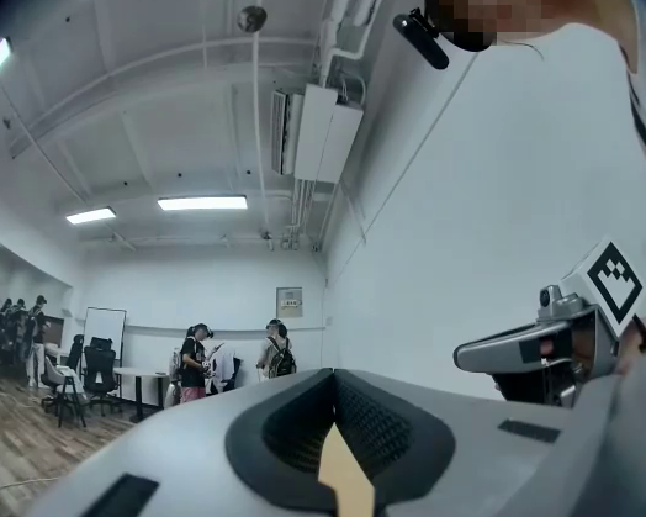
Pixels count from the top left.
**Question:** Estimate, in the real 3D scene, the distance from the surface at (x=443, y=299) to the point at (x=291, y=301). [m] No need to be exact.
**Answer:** 2.8 metres.

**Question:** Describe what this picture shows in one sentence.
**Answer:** A gripper with black textured jaws is in the foreground of a large white-walled room, with another gripper device at the right and several people standing in the background.

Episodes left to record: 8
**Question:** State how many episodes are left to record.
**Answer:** 8 episodes

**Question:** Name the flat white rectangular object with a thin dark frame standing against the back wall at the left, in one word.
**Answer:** Whiteboard

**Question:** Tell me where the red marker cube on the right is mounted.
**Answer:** The marker cube is actually black and white, and it's mounted on top of the device at the right.

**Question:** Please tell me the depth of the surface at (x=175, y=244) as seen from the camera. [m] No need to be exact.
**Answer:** 3.4 metres.

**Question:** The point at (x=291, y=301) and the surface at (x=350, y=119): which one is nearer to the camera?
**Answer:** The surface at (x=350, y=119).

